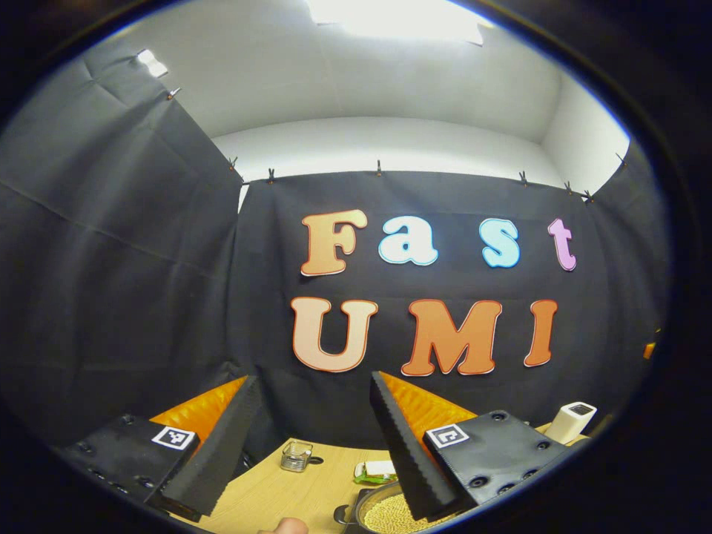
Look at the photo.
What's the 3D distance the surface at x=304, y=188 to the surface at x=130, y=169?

809 mm

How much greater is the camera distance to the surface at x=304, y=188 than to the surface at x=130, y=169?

688 mm

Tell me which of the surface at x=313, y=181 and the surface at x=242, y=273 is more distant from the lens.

the surface at x=313, y=181

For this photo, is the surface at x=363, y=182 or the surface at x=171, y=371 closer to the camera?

the surface at x=171, y=371

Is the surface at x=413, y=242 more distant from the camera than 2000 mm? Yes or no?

no

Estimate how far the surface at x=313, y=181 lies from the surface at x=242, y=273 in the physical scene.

620 mm

